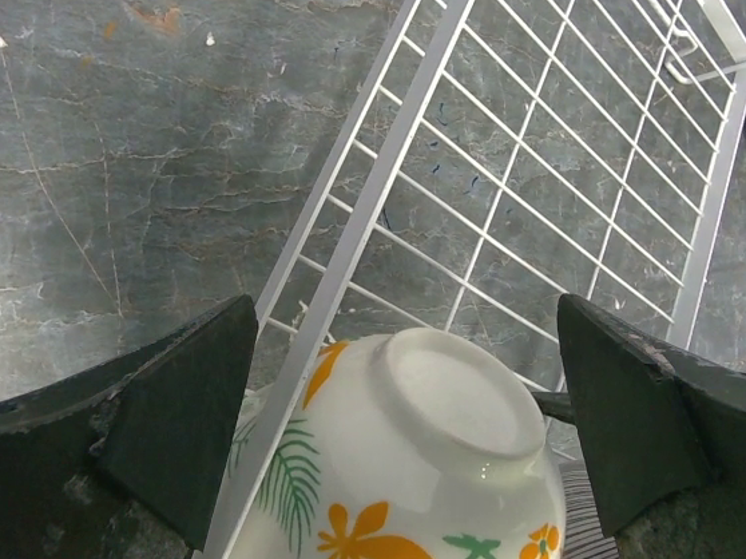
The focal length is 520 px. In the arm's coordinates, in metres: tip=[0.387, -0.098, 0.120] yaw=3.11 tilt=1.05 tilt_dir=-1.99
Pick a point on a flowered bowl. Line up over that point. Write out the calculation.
Flowered bowl: pixel (413, 456)
Where the gripper would land: (278, 293)
Gap right in the image ≈ -0.007 m (measured in the arm's xy plane; from this camera angle, the point appears right of the landing spot)
Gap up in the image ≈ -0.036 m
Image right, in the arm's axes = (cos(yaw), sin(yaw)) = (cos(3.11), sin(3.11)) = (-1.000, 0.032)
Image up, in the arm's axes = (-sin(yaw), cos(yaw)) = (-0.032, -1.000)
Move = gap right × image right + gap up × image up = -0.007 × (-1.000, 0.032) + (-0.036) × (-0.032, -1.000) = (0.008, 0.036) m
Target = tip + move = (0.387, -0.098) + (0.008, 0.036) = (0.395, -0.062) m
Length of the move = √(0.008² + 0.036²) = 0.037 m
Lined up already (within 0.02 m)? 0.037 ≥ 0.02, so no
